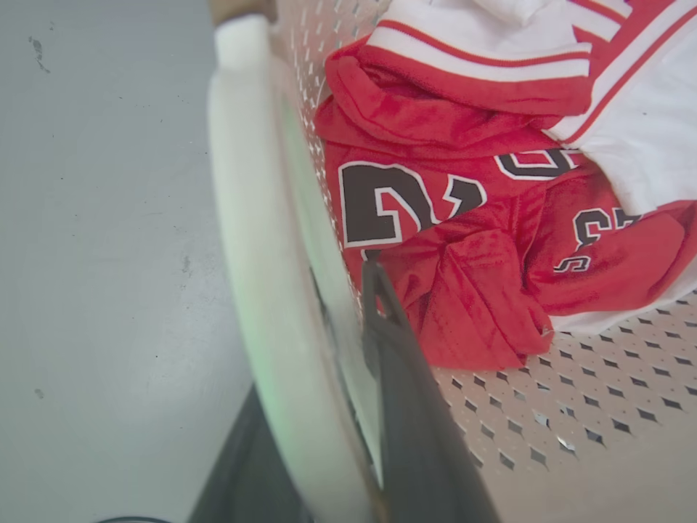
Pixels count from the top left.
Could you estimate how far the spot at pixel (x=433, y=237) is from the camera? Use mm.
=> ~214 millimeters.
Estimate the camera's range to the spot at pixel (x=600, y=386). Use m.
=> ~0.172 meters.
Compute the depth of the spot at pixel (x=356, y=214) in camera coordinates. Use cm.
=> ~20.7 centimeters.
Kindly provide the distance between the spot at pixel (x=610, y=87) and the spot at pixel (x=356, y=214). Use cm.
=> ~15.4 centimeters.
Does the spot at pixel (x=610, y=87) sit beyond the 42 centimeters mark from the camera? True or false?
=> False.
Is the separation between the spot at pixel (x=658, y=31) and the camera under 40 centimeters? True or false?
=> True.
